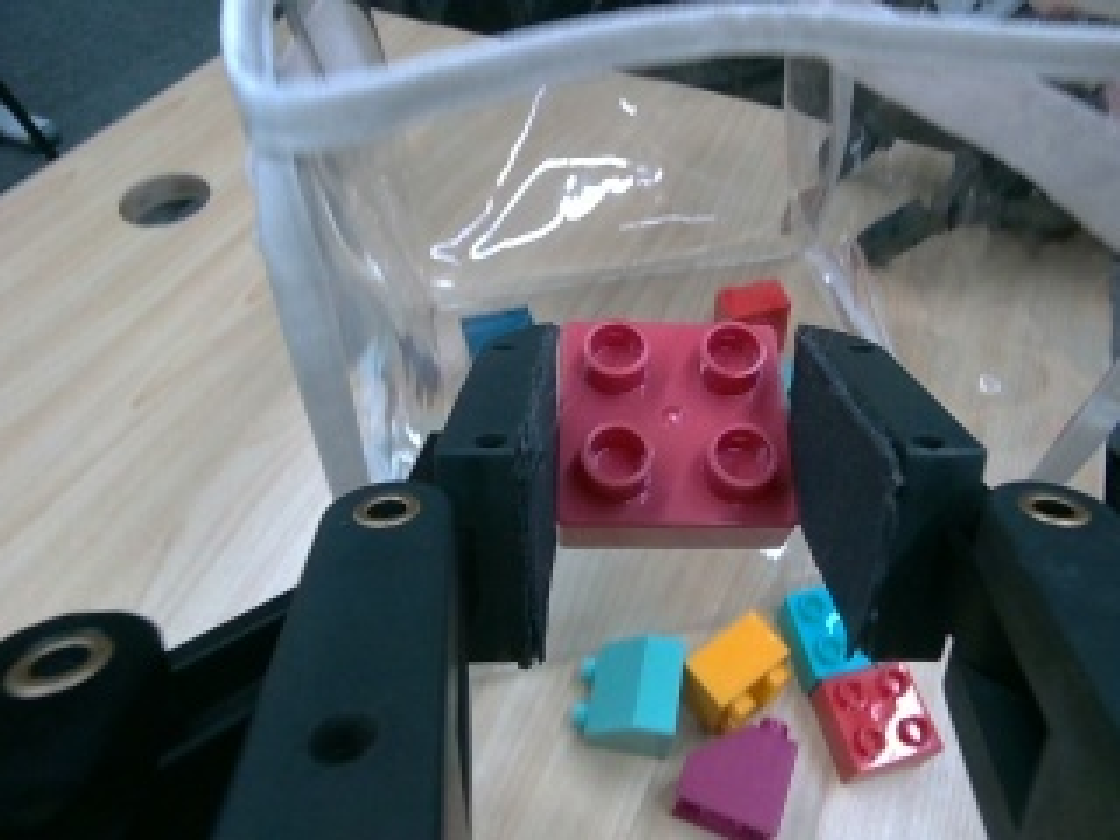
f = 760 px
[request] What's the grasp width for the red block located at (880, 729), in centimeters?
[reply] About 3 centimeters.
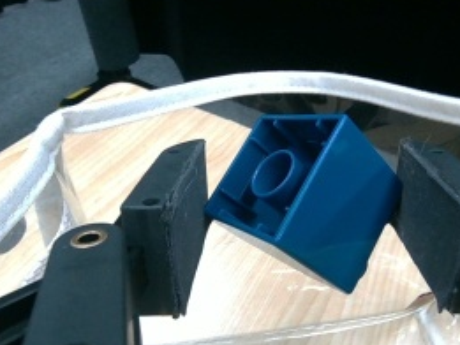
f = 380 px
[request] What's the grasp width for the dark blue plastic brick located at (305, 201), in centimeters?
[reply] About 5 centimeters.
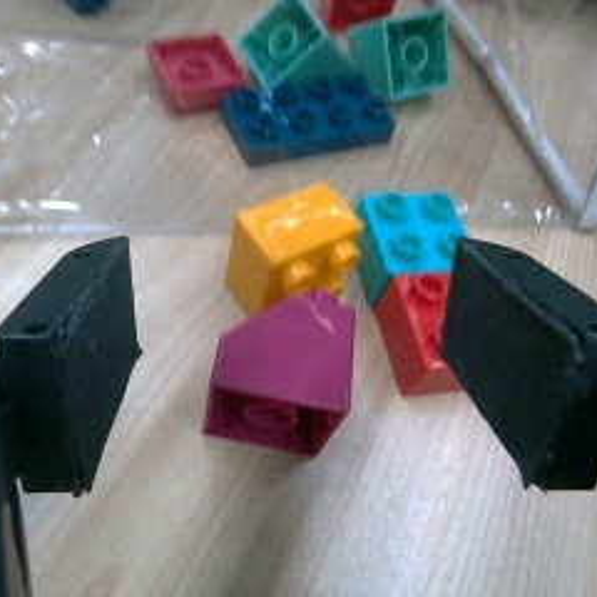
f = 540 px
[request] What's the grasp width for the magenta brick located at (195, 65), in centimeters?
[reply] About 3 centimeters.
